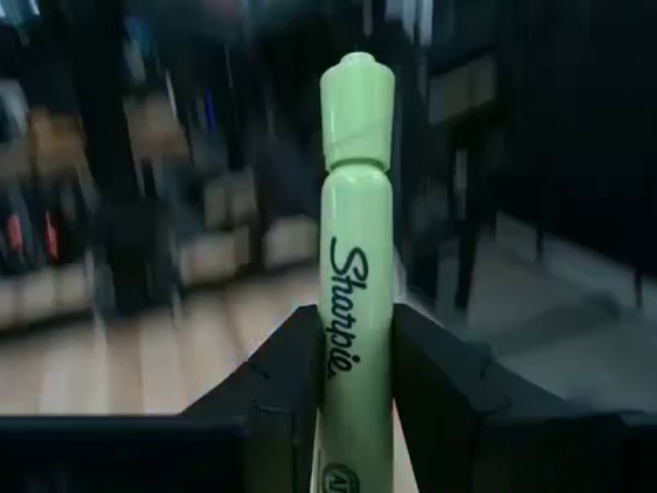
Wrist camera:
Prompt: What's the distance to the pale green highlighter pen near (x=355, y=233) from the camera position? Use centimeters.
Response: 10.0

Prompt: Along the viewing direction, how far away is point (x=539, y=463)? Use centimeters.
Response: 4.6

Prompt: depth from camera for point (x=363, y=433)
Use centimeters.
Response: 9.4

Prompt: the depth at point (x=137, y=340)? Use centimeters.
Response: 57.9

